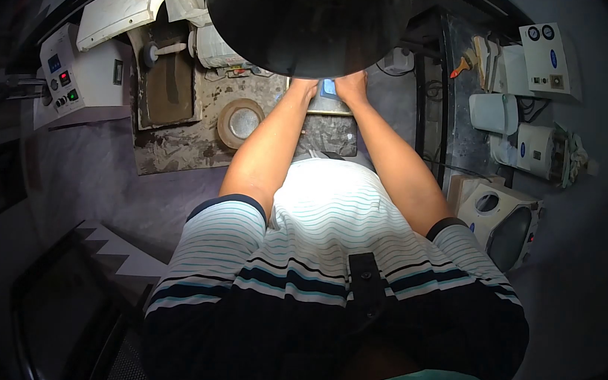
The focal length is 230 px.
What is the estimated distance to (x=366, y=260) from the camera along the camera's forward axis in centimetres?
24.7

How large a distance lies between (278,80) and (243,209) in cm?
44.1

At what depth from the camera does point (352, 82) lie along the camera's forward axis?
45.1cm

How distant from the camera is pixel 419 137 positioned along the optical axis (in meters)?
1.281

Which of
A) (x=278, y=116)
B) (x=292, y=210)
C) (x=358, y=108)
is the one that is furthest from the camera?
(x=358, y=108)

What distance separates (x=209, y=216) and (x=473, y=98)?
3.011ft

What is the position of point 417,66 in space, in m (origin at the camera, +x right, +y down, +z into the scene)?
(0.701, -0.765, 1.145)

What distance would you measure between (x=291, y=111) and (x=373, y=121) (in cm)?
16.3

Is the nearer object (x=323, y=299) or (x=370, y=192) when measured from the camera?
(x=323, y=299)

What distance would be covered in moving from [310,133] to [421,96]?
3.313 ft

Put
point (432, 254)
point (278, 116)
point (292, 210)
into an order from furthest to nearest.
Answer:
point (278, 116)
point (292, 210)
point (432, 254)

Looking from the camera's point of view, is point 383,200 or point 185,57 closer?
point 383,200

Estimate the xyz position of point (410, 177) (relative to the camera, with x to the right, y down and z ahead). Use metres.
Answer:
(0.187, -0.021, 0.371)

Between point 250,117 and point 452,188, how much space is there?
74.8 centimetres

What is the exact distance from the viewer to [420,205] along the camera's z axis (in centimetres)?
35.6

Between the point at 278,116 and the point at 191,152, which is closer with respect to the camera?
the point at 278,116

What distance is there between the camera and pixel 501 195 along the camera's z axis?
1.860 ft

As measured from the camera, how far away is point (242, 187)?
12.68 inches

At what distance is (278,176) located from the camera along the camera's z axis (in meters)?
0.401

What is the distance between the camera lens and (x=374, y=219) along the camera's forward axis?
12.25 inches

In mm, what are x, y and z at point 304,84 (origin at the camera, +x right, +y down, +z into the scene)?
(0, -226, 455)

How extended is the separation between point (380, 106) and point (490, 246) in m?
1.072

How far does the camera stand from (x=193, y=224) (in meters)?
0.277
